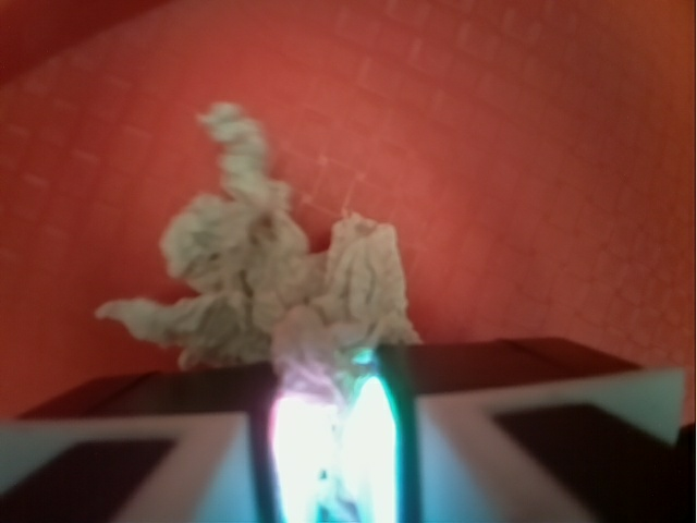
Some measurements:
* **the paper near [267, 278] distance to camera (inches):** 2.7
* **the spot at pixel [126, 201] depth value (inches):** 2.7
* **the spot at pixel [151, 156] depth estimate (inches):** 2.7
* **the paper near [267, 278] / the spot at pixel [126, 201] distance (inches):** 1.3
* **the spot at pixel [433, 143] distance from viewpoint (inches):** 2.9
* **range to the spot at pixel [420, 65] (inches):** 2.8
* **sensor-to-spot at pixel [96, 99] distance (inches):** 2.6
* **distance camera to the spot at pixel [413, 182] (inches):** 2.9
